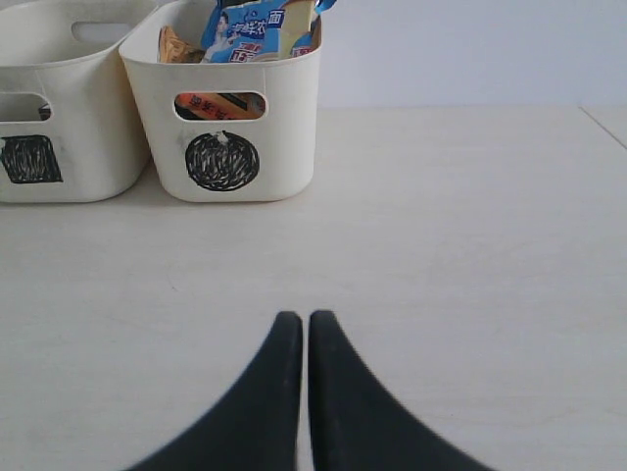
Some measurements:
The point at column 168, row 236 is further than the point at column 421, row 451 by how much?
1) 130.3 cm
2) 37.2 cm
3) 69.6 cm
2)
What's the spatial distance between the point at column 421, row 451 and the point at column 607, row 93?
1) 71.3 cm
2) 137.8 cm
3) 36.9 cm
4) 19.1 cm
1)
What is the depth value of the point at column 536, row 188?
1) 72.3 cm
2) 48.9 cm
2)
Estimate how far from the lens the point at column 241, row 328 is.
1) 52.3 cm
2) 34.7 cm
2)
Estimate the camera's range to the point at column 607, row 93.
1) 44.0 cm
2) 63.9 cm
2)
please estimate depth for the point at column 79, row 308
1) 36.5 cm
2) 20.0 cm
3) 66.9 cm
1)
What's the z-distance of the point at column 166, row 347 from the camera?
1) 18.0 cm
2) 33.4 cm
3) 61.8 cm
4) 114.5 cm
2)
